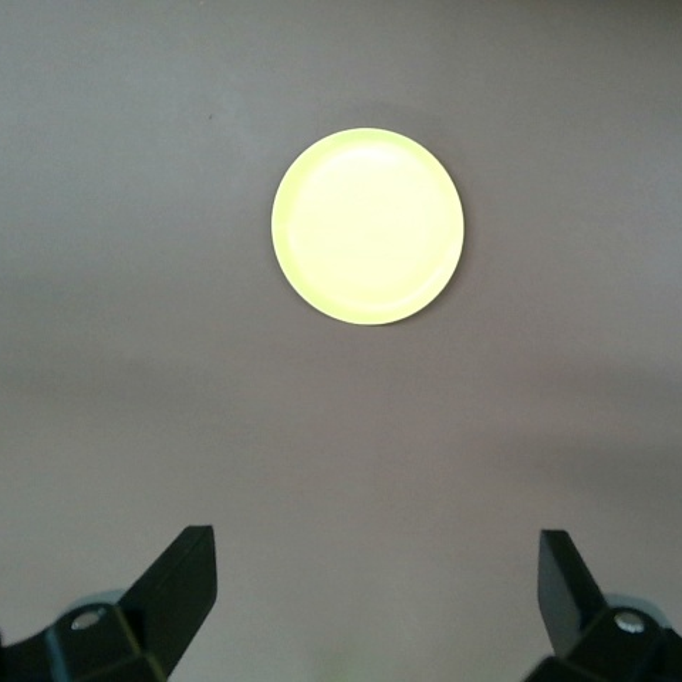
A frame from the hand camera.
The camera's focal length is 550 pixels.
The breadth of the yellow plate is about 7.4 in.
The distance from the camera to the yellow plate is 21.2 in.
